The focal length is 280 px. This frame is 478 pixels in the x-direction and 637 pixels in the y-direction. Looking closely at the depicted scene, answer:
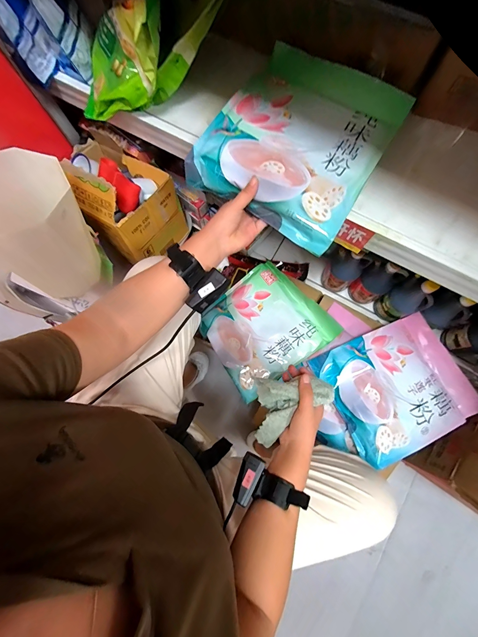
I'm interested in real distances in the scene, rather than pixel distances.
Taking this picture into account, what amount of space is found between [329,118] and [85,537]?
24.94 inches

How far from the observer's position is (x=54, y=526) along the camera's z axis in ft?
0.607

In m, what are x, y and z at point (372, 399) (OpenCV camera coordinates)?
(0.316, 0.192, 0.665)

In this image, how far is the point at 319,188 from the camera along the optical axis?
1.481 ft

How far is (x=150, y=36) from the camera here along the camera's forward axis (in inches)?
16.08

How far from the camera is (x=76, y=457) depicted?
23.4 cm

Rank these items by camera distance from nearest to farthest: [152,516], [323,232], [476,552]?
[152,516]
[323,232]
[476,552]

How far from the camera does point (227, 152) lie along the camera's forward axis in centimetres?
46.6

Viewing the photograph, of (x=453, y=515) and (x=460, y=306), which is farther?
(x=453, y=515)

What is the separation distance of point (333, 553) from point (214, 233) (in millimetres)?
583

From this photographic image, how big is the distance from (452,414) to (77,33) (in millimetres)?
1109

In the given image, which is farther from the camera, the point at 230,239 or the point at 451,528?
the point at 451,528

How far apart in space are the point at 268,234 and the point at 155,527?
2.560 feet

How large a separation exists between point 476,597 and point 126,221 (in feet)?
4.378

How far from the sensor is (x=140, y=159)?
0.710 m

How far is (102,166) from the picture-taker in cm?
64.1

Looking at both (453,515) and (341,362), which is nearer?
(341,362)

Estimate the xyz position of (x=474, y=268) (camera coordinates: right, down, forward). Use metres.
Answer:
(0.400, -0.085, 0.479)

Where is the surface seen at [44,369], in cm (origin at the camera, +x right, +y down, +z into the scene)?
(-18.6, 4.9, 26.9)

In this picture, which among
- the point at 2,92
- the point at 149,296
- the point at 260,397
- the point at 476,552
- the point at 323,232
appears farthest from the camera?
the point at 476,552

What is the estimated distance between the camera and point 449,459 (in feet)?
2.253

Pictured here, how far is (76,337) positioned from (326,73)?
0.621 metres

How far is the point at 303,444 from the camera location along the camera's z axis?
446mm
